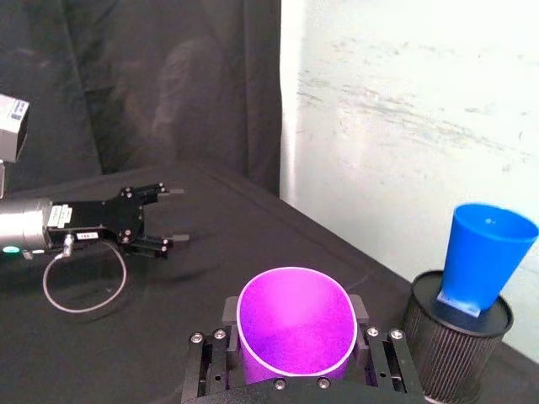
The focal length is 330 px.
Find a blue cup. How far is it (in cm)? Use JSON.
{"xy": [491, 237], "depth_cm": 25.5}
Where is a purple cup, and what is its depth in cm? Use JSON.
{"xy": [296, 317], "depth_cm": 17.0}
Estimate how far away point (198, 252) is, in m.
0.53
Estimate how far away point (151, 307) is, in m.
0.42
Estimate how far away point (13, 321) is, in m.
0.39
